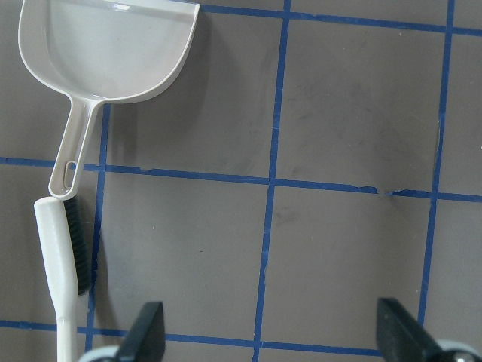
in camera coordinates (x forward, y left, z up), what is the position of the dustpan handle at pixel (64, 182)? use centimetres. (44.6, 23.2, -0.6)
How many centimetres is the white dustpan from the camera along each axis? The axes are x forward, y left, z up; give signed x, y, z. (49.6, 20.6, 18.0)
